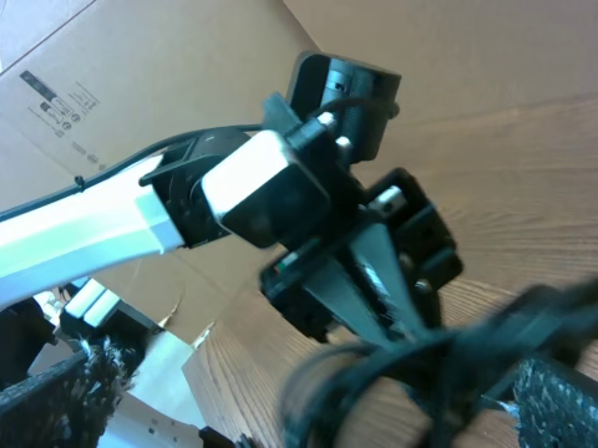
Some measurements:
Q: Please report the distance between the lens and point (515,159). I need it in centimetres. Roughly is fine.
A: around 64 centimetres
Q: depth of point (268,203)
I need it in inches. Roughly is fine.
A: around 7 inches
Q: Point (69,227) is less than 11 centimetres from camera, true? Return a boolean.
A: false
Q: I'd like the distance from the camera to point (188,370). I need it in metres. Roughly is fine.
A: around 0.96 metres
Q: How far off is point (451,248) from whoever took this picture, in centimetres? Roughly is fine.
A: around 22 centimetres
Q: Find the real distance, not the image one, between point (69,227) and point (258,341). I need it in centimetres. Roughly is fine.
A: around 61 centimetres
